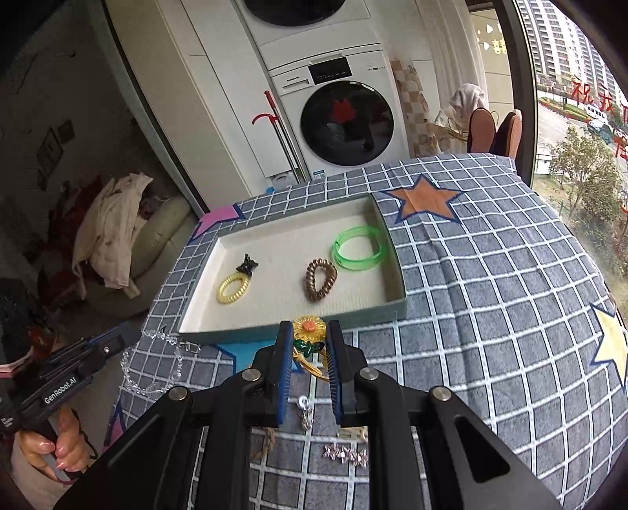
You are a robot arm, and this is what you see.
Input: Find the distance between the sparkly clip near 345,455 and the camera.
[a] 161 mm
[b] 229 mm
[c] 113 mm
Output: a
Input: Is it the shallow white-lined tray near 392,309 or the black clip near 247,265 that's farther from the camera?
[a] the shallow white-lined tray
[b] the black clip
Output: b
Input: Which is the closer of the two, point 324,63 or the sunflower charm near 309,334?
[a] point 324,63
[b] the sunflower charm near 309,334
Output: b
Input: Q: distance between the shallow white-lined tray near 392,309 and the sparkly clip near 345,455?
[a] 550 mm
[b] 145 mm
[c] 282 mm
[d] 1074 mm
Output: b
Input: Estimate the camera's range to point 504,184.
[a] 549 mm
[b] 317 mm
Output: b
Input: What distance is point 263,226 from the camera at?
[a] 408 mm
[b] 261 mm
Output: a
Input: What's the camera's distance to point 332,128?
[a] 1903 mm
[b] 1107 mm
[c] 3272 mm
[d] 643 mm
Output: b
